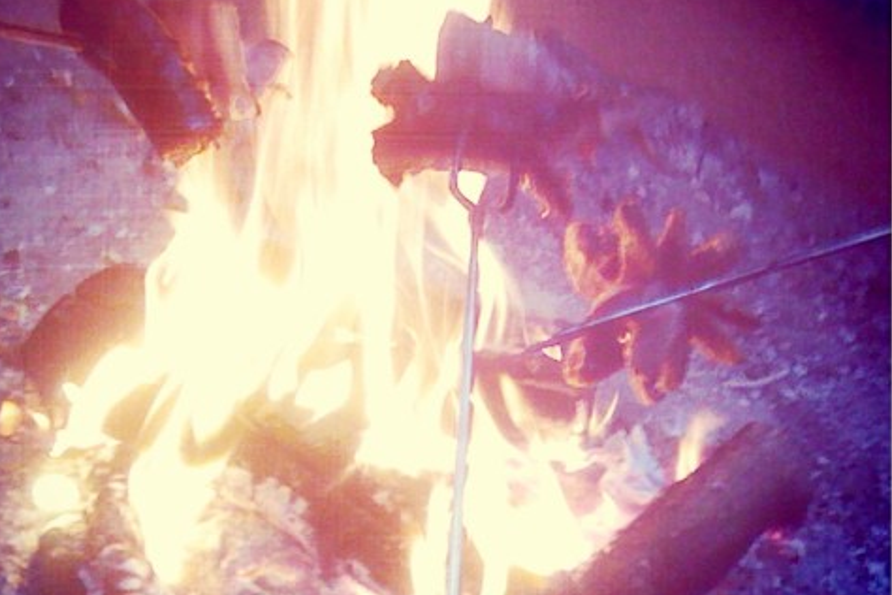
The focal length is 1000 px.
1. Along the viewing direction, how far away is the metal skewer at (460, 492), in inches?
About 28.0 inches from the camera.
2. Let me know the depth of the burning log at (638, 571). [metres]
The depth is 0.698 metres.
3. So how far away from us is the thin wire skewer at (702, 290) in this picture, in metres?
Approximately 0.703 metres.
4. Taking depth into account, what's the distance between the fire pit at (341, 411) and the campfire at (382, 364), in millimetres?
approx 44 millimetres
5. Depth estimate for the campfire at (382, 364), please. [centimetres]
71.0 centimetres or so.
